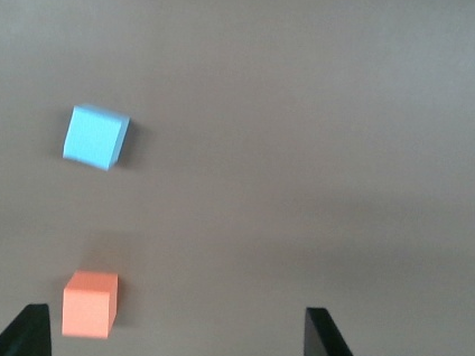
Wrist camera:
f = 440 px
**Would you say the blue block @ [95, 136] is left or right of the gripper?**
Left, as far as I can tell.

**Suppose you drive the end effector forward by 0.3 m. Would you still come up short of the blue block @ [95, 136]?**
Yes

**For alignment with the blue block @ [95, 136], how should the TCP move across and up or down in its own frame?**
Go 0.124 m left and 0.046 m up.

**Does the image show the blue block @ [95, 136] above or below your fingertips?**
The blue block @ [95, 136] appears above the fingertips in the image.

